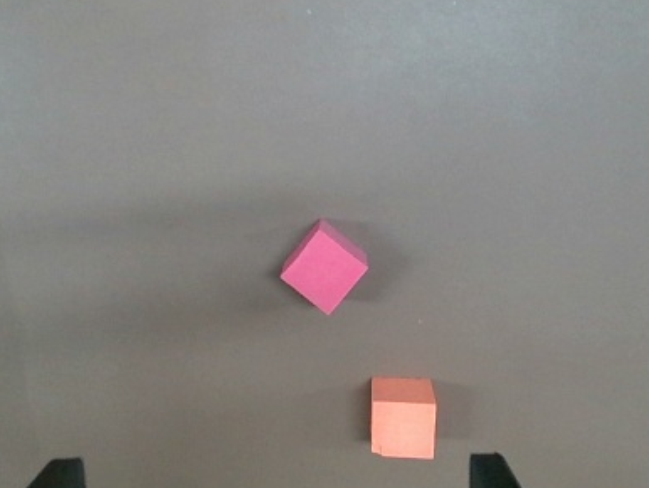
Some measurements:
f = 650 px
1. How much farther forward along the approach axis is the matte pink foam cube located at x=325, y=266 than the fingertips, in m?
0.442 meters more.
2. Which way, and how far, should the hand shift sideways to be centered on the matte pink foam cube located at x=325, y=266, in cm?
About 1.7 centimeters to the right.
